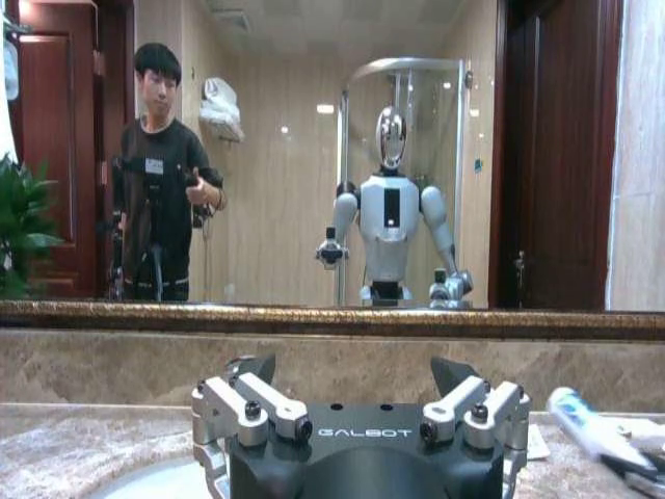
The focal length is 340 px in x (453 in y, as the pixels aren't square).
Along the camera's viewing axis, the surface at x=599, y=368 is 0.75m out.
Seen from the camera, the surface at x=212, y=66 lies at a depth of 2.34m.
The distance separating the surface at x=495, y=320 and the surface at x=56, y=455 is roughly 0.88m.
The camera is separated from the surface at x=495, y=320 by 0.74m.
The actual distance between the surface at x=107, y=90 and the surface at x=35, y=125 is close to 0.36m.
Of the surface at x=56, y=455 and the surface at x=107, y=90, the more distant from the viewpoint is the surface at x=107, y=90.
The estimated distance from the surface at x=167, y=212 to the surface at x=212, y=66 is 1.23m.
